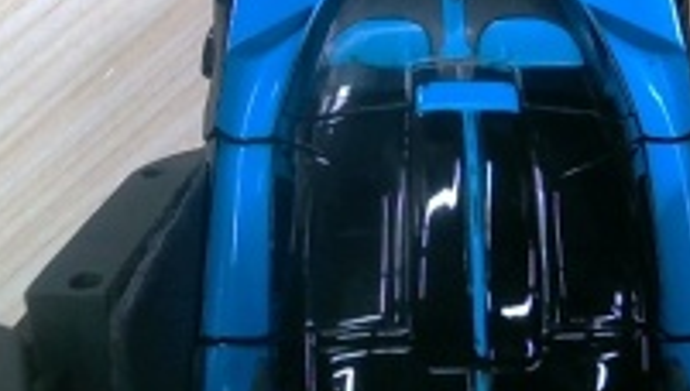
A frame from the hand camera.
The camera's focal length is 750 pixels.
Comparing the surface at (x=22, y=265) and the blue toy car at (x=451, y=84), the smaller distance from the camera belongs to the blue toy car at (x=451, y=84).
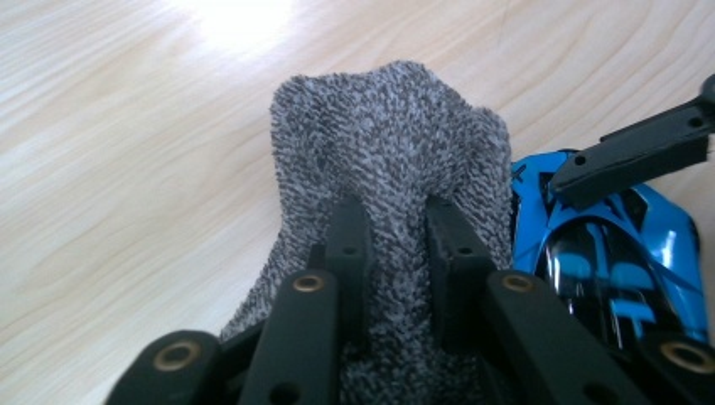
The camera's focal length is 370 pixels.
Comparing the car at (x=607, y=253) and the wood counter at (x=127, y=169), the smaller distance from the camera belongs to the car.
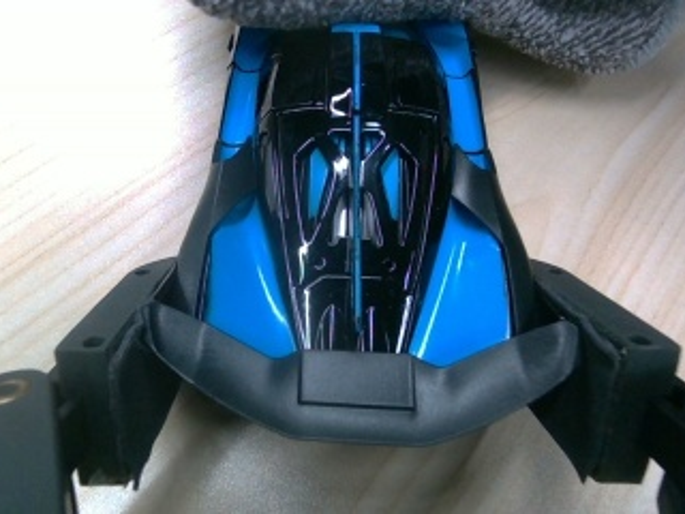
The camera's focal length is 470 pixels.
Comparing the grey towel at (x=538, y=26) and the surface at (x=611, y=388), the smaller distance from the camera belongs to the surface at (x=611, y=388).
